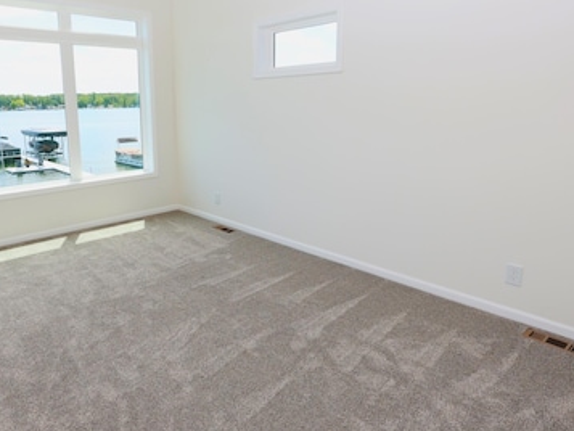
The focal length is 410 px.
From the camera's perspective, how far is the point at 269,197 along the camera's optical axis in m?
4.15

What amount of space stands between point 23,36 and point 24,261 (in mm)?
2202

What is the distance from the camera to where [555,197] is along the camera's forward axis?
2681 mm

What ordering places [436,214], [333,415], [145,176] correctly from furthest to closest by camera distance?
[145,176], [436,214], [333,415]

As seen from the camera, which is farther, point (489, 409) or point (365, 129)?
point (365, 129)

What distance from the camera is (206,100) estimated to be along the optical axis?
4455mm

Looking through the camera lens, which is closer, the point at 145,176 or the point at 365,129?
the point at 365,129

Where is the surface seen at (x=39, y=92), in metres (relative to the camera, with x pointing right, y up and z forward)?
(-2.57, 1.27, 3.71)

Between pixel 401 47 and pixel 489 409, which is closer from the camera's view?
pixel 489 409

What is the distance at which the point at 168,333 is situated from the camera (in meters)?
2.53

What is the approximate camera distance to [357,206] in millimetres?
3520

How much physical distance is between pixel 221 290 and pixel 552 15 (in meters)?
2.69

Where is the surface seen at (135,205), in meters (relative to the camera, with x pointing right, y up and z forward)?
(-1.89, 0.13, 4.79)

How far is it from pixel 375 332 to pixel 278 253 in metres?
1.38

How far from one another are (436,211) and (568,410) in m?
1.32

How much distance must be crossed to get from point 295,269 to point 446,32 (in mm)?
2085

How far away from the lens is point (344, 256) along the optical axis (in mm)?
3698

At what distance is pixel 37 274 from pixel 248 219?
2125 mm

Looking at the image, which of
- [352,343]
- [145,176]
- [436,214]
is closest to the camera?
[352,343]

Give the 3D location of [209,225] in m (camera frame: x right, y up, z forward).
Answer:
(-0.92, -0.11, 4.63)

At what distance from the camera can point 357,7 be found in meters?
3.11

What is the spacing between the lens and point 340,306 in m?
3.00

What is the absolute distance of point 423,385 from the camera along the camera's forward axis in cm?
228
